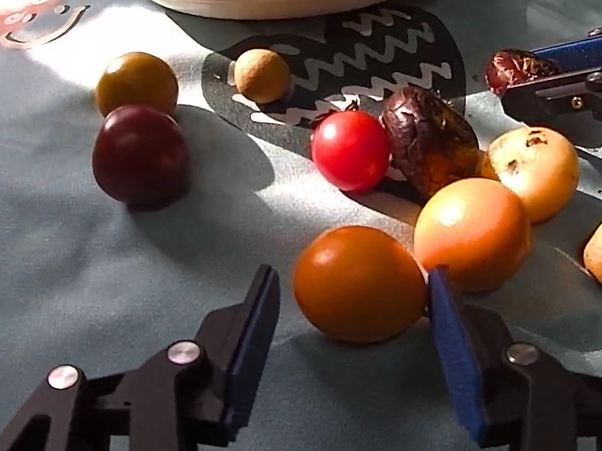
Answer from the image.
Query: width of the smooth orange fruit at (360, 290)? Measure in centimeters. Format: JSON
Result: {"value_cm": 3.6}
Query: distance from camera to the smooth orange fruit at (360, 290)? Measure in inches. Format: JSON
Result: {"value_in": 4.3}
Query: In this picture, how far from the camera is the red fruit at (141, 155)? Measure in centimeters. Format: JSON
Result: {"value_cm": 13.8}
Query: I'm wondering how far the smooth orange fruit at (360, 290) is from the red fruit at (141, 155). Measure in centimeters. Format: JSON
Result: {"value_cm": 9.1}
